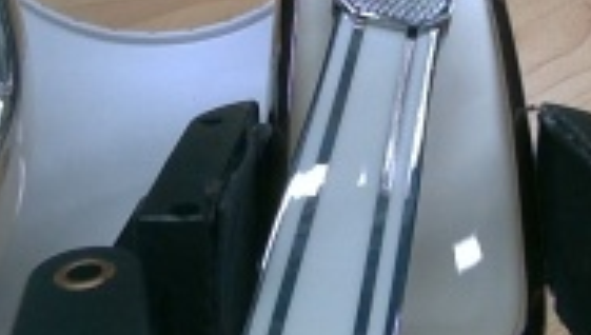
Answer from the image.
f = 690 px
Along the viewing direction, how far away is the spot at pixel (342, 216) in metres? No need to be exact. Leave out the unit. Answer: 0.08
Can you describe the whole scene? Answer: A close-up shows glossy white and cream objects, including a long pale piece with dark stripes and a textured silvery part at its top. Black parts sit on the left and at the right edge, and the one at the lower left has a brass-coloured ring around a hole. A light wood-grain surface shows at the top.
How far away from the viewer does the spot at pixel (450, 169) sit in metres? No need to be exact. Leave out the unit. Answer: 0.10
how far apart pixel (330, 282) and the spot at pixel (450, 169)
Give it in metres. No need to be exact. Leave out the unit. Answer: 0.03
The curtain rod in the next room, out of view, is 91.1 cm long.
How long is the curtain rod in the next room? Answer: The curtain rod is 91.1 cm long.
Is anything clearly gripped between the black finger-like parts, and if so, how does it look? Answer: A pale, glossy piece with dark lengthwise stripes and shiny edges lies between the black parts, but it isn't clear whether they are gripping it.
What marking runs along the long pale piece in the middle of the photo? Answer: Dark stripes run lengthwise along it.
